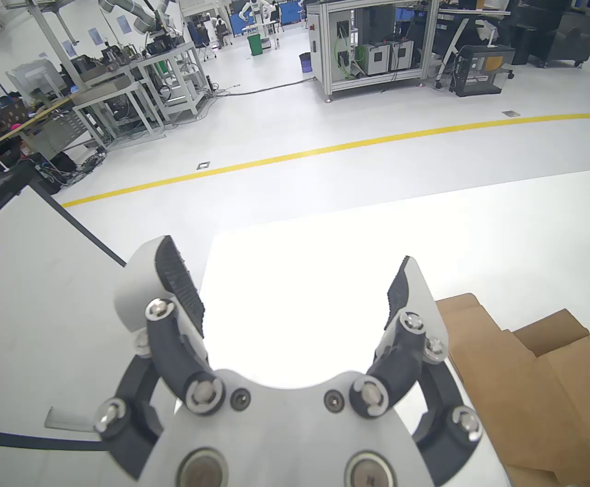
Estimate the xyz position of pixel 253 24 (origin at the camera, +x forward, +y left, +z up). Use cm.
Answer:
(515.6, 86.8, 554.5)

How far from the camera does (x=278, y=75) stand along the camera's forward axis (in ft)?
11.725

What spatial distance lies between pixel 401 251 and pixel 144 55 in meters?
3.754

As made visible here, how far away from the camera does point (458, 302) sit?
0.960ft

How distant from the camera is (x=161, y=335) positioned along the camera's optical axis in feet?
0.241

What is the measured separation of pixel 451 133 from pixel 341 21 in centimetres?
157.5

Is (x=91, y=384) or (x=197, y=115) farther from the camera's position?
(x=197, y=115)

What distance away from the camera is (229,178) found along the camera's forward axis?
6.206ft

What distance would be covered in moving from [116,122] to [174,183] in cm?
227.5

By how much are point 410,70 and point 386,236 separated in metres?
2.964

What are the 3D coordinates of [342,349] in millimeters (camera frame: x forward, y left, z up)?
(289, -73, -137)

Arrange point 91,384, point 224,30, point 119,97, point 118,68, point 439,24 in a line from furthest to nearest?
point 224,30
point 119,97
point 118,68
point 439,24
point 91,384

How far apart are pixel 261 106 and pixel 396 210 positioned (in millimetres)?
2997

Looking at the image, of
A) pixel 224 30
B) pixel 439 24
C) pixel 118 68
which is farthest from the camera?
pixel 224 30

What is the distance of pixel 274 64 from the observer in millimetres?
4124

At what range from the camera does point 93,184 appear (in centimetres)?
237.9

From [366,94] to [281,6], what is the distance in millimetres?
4665

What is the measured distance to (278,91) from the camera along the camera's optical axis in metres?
3.058

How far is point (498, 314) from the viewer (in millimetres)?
279

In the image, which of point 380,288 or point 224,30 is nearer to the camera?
point 380,288

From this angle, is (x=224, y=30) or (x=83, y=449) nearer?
(x=83, y=449)

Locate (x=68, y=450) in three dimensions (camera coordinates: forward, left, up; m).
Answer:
(0.324, 0.379, -0.353)

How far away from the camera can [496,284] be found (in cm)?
30.5
